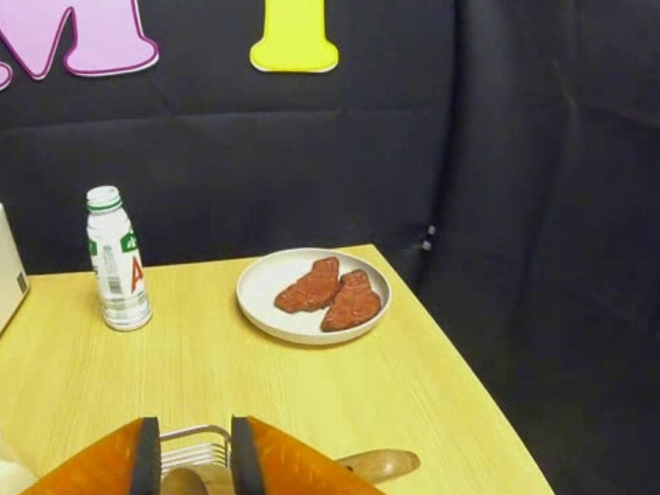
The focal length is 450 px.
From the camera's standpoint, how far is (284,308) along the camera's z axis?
0.56 metres

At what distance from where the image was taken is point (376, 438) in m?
0.39

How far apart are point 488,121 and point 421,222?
11.73 inches

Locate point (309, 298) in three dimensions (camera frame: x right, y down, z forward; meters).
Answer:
(-0.025, 0.076, 0.569)

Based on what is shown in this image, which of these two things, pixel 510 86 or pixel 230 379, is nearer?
pixel 230 379

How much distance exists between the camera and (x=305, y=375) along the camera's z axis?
461mm

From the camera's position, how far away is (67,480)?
0.08m

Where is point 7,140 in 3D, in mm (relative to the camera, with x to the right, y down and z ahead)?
(-511, -202, 543)

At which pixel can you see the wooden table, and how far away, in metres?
[161, 365], 0.453 metres

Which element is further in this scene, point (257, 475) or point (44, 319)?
point (44, 319)

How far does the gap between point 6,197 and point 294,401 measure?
59.9 centimetres

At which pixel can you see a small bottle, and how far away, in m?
(119,260), 0.456 m

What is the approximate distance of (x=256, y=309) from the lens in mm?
561

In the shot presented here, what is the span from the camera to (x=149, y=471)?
0.09 m

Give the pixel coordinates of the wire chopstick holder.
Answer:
(202, 442)

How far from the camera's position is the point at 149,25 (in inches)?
22.41

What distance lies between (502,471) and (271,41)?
0.76 meters

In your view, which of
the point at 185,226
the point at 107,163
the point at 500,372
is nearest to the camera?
the point at 107,163

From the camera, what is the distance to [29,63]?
0.51m

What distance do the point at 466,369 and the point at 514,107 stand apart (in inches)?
23.06
